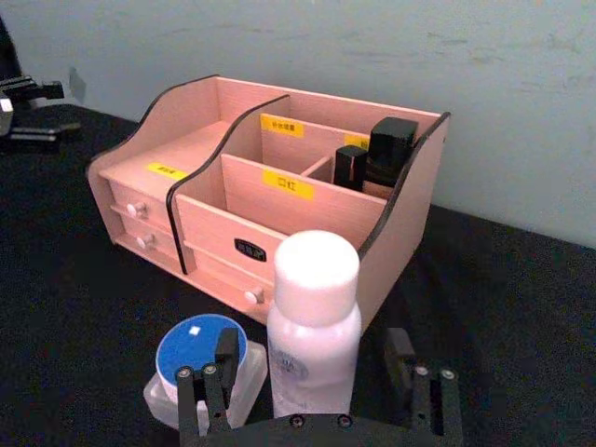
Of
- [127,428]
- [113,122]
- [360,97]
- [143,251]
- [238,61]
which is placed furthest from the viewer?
[113,122]

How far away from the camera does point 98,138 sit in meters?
0.647

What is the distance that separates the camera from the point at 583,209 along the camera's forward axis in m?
0.377

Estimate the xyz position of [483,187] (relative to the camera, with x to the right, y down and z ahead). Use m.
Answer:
(0.217, -0.042, 0.421)

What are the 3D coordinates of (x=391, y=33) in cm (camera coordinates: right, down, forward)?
(10.4, -20.5, 39.3)

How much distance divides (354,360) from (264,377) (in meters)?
0.102

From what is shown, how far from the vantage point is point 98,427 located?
0.769 feet

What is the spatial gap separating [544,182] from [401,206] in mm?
221

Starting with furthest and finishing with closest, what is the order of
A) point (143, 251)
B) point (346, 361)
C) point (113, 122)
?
1. point (113, 122)
2. point (143, 251)
3. point (346, 361)

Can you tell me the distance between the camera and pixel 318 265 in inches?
5.56

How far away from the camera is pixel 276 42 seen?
1.553 ft

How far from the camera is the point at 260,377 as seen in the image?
0.241 m

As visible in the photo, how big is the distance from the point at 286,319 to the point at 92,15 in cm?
72.0

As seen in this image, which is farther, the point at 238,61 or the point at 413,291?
the point at 238,61

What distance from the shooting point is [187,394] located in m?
0.127

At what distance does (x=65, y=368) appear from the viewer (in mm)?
270

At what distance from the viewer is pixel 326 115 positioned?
37.6 centimetres

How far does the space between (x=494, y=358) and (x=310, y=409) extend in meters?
0.171

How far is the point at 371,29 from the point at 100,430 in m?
0.440

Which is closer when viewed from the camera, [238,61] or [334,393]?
[334,393]

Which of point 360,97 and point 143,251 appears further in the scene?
point 360,97

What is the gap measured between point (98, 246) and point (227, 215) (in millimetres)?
201

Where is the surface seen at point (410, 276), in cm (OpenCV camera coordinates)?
(10.8, 4.9, 34.4)
